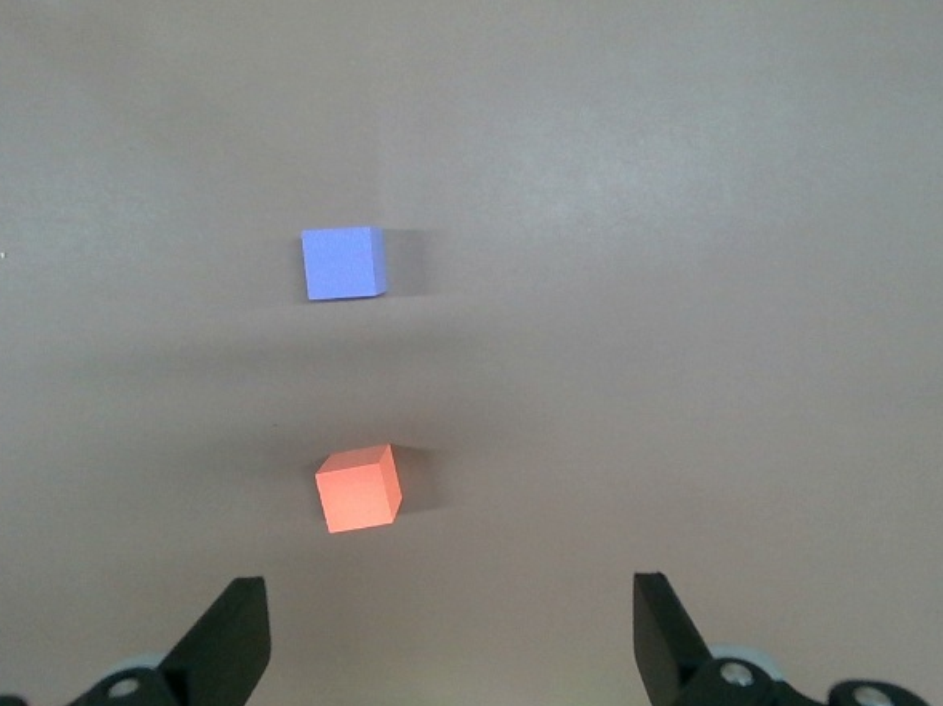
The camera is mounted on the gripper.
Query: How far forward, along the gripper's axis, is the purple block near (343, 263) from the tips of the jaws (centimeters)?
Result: 38.4
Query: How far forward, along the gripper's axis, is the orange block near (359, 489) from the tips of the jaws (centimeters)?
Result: 40.1
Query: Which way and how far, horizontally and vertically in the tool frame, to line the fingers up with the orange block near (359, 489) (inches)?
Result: 4.3 to the left, then 4.2 down
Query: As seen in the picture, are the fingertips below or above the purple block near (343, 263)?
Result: below
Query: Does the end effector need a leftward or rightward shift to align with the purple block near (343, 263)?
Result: left
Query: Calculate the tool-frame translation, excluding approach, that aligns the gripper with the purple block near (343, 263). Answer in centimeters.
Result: 11.4 to the left, then 9.9 up
